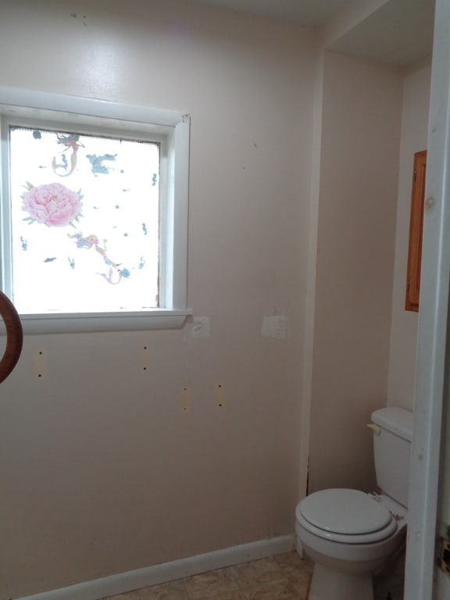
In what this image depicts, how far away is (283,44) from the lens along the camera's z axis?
1.77 m

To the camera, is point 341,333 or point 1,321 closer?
point 1,321

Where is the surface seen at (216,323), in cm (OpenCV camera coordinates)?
(-4, 10, 178)

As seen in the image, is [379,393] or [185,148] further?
[379,393]

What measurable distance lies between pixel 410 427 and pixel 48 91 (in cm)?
193

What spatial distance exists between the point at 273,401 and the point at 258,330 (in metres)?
0.35

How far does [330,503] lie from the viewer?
5.42 ft

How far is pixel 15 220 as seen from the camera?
5.16ft

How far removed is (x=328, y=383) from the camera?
1.92 meters

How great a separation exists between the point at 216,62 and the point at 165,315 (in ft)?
3.50

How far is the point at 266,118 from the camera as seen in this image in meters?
1.78

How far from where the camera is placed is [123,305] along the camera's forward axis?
1.74 m

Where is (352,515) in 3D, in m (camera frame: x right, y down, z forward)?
(0.49, 0.83, 1.58)

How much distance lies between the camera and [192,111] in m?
1.67

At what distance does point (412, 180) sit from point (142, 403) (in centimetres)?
157

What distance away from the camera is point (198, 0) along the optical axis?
5.27ft

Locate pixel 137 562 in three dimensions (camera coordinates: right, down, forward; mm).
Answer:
(-374, 1118, 1729)

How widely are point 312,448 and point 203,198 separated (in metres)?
1.25

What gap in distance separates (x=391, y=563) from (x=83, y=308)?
166cm

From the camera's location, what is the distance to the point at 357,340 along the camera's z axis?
1.97 m

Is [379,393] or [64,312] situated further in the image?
[379,393]
